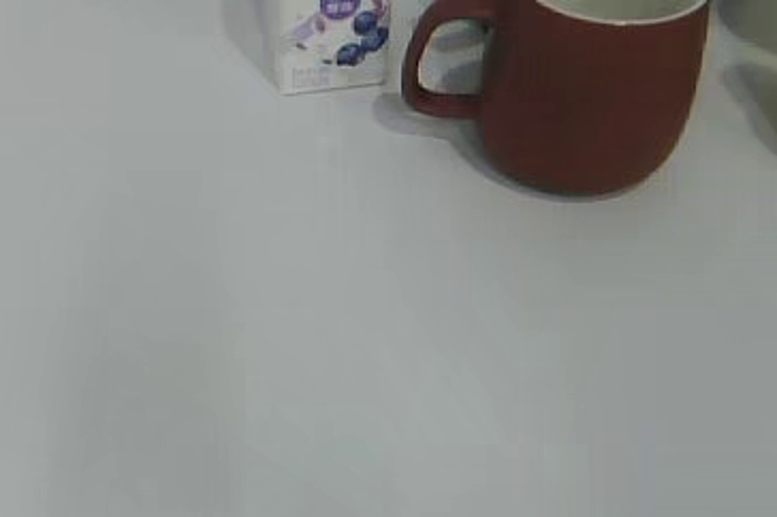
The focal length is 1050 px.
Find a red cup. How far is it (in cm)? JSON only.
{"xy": [556, 122], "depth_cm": 42.9}
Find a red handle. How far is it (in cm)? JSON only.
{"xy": [451, 9], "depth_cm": 44.2}
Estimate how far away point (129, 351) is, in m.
0.401
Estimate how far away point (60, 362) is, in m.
0.398
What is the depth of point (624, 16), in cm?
44.7
